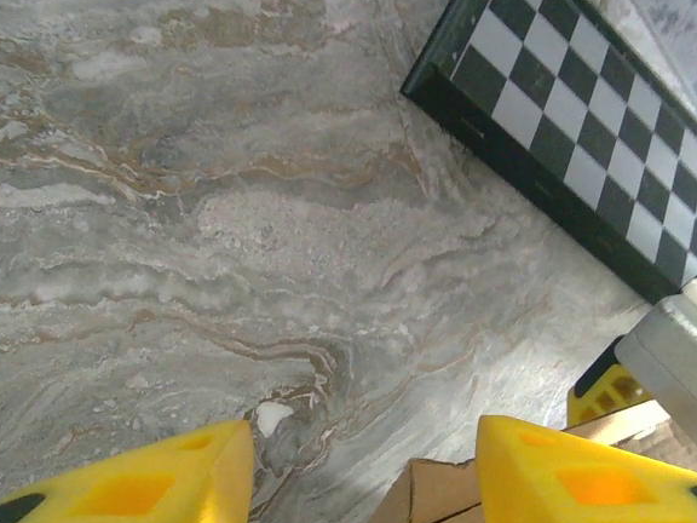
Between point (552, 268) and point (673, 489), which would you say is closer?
point (673, 489)

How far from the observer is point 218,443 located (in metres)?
0.079

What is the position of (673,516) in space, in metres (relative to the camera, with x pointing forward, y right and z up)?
(0.056, 0.039, -0.031)

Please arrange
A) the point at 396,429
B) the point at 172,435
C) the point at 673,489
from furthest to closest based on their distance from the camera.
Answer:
the point at 396,429 > the point at 172,435 > the point at 673,489

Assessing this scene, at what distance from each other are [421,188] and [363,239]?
65 mm

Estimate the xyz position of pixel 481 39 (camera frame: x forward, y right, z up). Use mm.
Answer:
(347, 98, 163)

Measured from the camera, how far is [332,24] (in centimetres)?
34.1

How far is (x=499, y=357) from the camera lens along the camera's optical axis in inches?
14.04

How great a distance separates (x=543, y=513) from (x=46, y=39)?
312 mm

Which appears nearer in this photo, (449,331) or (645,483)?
(645,483)

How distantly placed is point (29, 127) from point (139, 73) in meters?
0.066

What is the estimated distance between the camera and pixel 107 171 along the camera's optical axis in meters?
0.259

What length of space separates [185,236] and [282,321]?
75 millimetres

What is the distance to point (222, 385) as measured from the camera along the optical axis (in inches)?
10.48

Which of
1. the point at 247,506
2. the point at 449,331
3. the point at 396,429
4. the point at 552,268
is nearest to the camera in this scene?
the point at 247,506

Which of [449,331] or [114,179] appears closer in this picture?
[114,179]

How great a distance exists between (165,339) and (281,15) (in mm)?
226

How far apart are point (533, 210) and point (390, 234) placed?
14.6 centimetres

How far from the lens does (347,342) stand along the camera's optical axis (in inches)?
11.99

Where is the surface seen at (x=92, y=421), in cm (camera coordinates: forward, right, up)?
(23.6, -12.8, -8.0)

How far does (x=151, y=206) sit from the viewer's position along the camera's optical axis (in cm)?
26.6

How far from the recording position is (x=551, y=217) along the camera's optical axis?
40.2 centimetres

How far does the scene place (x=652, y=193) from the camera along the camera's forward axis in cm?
41.2
